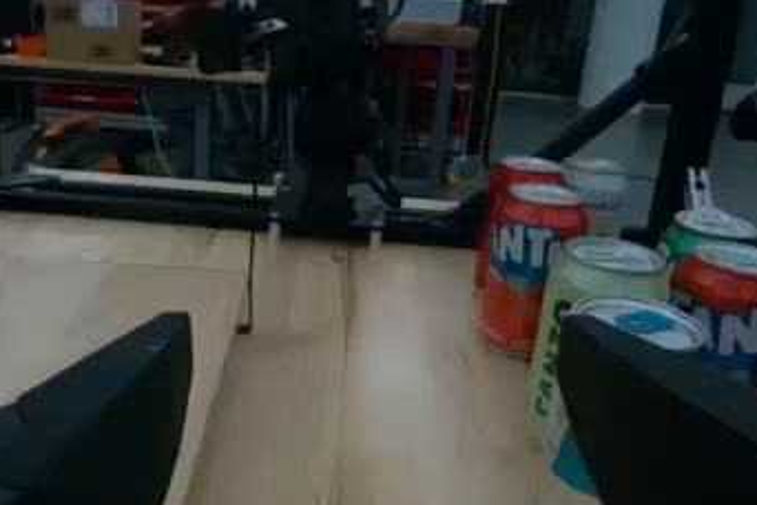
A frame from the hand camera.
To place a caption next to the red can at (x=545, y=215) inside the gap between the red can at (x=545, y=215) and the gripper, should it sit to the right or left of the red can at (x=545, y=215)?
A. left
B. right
A.
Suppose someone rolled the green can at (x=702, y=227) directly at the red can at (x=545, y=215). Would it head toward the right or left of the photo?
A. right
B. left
B.
